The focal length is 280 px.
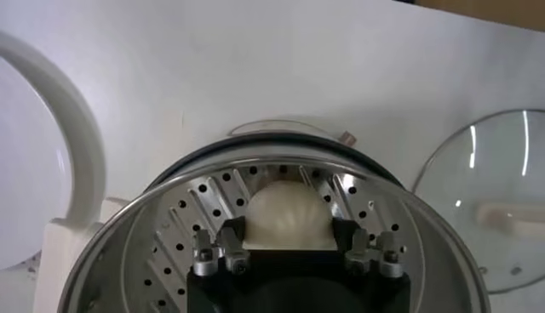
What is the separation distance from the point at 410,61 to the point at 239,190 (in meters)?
0.279

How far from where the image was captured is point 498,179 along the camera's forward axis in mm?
396

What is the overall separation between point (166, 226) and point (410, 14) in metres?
0.367

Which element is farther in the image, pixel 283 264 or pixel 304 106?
pixel 304 106

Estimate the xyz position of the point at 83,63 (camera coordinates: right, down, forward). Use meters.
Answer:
(-0.236, -0.116, 0.340)

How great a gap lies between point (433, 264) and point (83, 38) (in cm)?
44.9

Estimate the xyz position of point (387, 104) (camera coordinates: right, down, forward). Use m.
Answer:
(0.148, -0.071, 0.367)

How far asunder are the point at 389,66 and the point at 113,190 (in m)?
0.406

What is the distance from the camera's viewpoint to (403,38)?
13.69 inches

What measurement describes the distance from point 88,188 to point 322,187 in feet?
1.082

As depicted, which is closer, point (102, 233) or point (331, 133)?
point (102, 233)

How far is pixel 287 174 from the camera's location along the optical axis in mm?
246

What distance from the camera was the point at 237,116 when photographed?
0.363 metres

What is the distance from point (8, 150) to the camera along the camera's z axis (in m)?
0.360

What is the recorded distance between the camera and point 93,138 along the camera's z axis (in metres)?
0.365

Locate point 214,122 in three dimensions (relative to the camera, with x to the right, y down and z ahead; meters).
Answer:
(-0.080, -0.047, 0.364)

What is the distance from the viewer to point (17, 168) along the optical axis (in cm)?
36.6

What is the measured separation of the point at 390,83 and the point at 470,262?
0.816ft

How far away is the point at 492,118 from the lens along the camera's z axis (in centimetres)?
37.5

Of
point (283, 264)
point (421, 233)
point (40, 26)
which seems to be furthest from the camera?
point (40, 26)

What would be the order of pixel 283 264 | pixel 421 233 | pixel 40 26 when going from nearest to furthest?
pixel 283 264 < pixel 421 233 < pixel 40 26

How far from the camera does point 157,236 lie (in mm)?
245

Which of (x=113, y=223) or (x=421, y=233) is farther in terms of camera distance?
(x=421, y=233)
